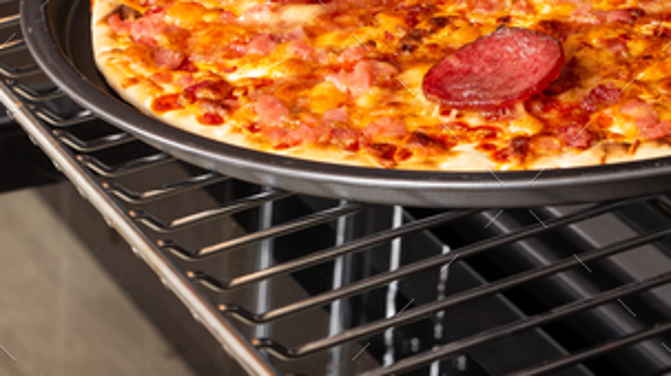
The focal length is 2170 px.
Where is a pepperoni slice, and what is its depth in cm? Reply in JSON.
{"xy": [497, 69], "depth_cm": 62.5}
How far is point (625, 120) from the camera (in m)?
0.620
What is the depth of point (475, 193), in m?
0.550
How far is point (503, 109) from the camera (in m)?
0.620
